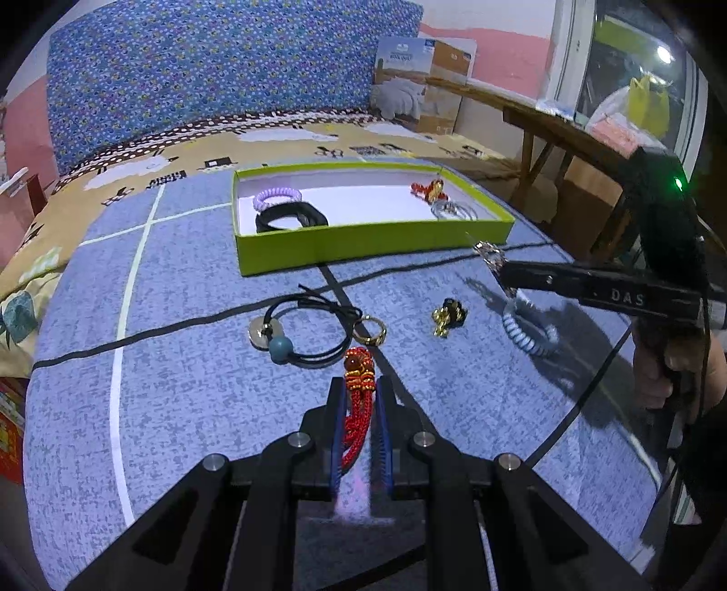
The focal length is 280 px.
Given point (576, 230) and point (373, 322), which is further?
point (576, 230)

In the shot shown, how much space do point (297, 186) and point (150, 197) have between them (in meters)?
0.209

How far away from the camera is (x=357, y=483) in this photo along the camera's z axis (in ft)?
0.352

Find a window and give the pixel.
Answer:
[636, 68]

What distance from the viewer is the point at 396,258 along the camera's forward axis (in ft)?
0.738

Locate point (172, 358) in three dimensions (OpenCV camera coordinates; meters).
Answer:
(-0.108, 0.027, 0.135)

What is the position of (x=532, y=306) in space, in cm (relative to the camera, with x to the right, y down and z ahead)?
(14.7, -0.6, 20.6)

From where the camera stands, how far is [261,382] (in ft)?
0.447

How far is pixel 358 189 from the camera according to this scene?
317 millimetres

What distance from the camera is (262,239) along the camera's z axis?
174 mm

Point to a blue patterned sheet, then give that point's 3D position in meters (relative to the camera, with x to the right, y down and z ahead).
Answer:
(182,387), at (-0.095, 0.040, 0.124)

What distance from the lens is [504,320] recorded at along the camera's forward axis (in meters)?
0.191

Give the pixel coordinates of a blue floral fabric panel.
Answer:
[205,77]

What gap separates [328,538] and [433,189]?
33.8 centimetres

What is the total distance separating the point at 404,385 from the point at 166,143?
1.166 metres

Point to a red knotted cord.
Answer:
(357, 400)

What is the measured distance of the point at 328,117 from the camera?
1.090 metres

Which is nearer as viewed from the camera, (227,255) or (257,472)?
(257,472)

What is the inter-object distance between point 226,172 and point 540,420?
0.447 meters

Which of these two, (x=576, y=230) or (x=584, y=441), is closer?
(x=584, y=441)

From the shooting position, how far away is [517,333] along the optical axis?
0.588 ft
